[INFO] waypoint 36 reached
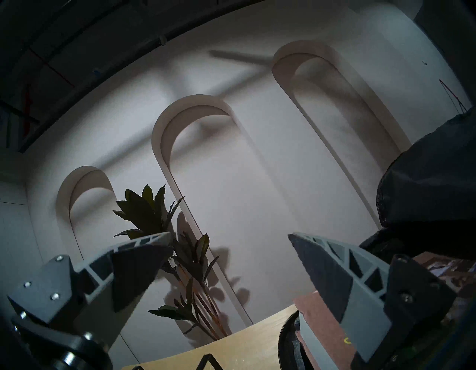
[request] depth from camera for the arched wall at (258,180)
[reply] Approximately 1.64 metres
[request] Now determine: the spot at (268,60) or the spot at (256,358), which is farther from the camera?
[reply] The spot at (268,60)
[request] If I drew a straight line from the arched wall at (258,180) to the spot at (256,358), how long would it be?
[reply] Approximately 1.42 metres
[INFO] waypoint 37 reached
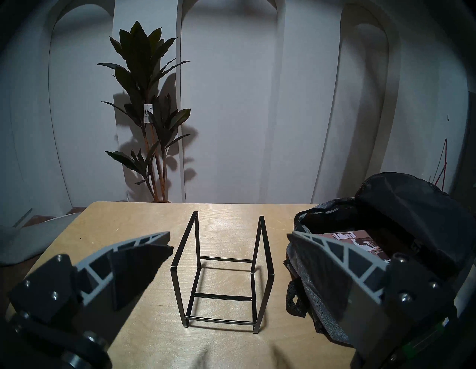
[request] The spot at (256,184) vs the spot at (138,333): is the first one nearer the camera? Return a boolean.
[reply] False
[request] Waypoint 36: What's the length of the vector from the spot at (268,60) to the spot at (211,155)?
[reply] Approximately 1.07 metres
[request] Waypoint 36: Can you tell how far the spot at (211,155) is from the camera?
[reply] Approximately 1.71 metres
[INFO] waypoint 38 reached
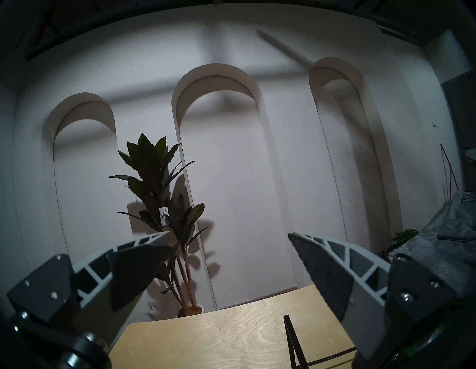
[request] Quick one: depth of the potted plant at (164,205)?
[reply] Approximately 1.34 metres
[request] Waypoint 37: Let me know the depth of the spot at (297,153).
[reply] Approximately 1.62 metres
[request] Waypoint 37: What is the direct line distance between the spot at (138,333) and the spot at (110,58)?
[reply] Approximately 1.83 metres
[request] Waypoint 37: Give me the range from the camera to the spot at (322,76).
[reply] Approximately 1.36 metres
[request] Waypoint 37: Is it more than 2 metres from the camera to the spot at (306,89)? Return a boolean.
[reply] False
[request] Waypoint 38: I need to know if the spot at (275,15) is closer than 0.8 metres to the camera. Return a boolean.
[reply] False
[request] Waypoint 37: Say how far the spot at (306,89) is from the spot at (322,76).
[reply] Approximately 0.18 metres
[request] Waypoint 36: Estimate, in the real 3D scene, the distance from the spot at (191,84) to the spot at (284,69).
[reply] Approximately 0.98 metres
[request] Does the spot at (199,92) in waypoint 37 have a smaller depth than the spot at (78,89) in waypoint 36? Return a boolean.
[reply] True
